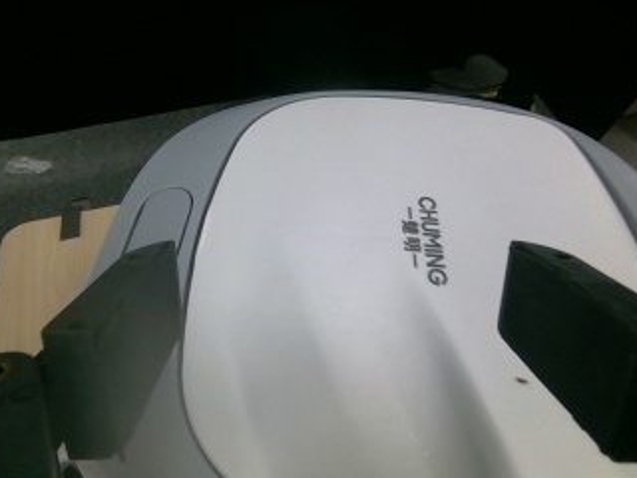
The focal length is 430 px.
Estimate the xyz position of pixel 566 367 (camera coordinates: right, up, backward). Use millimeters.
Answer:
(45, -23, -79)

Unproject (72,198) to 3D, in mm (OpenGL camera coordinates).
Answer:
(-781, 130, -1335)

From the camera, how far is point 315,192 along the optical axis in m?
0.161

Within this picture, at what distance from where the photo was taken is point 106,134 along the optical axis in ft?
4.963

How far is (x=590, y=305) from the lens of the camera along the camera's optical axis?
0.074 metres

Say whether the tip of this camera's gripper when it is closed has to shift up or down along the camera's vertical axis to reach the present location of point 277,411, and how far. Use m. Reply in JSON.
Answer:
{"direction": "down", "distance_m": 0.038}

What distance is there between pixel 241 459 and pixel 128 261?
5.8cm

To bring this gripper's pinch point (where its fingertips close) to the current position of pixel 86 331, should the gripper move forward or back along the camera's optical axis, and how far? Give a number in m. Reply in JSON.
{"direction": "back", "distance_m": 0.050}

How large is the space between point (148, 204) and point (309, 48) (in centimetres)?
119.8

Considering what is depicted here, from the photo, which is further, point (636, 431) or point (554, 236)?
point (554, 236)

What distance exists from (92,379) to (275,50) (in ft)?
4.213

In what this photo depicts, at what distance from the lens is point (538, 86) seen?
1408mm

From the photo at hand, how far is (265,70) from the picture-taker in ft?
4.163

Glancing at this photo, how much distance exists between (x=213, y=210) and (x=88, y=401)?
0.096 m

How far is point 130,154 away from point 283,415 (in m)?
1.523

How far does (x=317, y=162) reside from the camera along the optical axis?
0.171 m

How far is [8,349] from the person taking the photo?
0.385m

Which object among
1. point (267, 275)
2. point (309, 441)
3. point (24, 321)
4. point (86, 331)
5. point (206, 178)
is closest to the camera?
point (86, 331)

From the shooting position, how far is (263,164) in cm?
16.9

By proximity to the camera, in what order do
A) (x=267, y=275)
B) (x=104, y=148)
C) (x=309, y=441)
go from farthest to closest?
(x=104, y=148) → (x=267, y=275) → (x=309, y=441)

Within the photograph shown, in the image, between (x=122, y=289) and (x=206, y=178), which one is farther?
(x=206, y=178)

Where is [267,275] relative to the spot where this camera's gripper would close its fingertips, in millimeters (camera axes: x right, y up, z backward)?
(-21, -3, -25)

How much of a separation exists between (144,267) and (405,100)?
0.509ft

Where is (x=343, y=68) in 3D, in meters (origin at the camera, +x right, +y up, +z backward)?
(0.075, 0.522, -1.327)

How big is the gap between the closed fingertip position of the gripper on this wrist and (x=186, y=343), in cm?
4.9

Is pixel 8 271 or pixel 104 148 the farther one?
pixel 104 148

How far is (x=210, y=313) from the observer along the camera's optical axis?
0.424 feet
